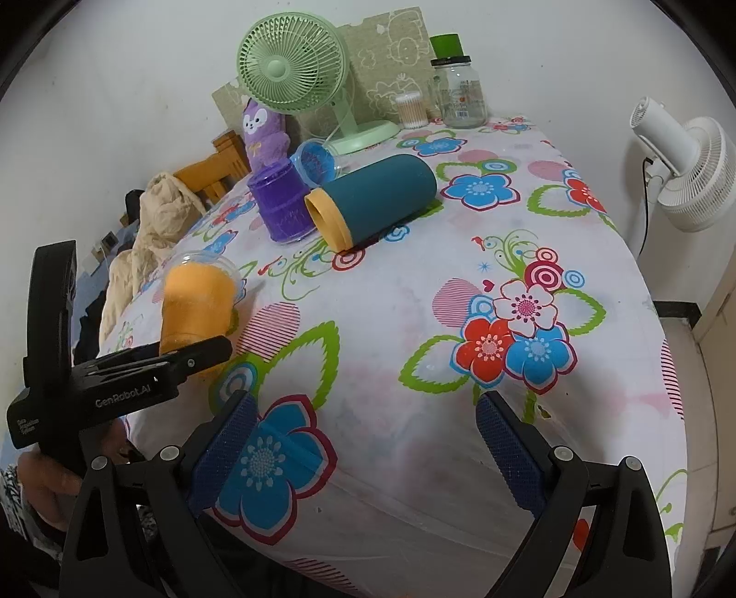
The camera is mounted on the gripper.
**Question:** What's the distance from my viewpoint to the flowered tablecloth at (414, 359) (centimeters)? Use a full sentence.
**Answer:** The flowered tablecloth at (414, 359) is at a depth of 16 cm.

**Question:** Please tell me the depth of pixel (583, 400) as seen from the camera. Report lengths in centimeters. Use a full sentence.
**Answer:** Pixel (583, 400) appears at a camera distance of 11 cm.

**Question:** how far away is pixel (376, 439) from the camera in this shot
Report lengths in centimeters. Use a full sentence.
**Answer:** Relative to the camera, pixel (376, 439) sits at a depth of 13 cm.

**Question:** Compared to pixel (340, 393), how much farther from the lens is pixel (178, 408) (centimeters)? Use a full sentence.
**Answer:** Depth-wise, pixel (178, 408) exceeds pixel (340, 393) by 3 cm.

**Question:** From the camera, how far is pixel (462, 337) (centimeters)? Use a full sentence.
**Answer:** In camera coordinates, pixel (462, 337) has a depth of 16 cm.

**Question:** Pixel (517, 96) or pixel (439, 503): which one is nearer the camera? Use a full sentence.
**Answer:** When pixel (517, 96) and pixel (439, 503) are compared by distance to the camera, the closer is pixel (439, 503).

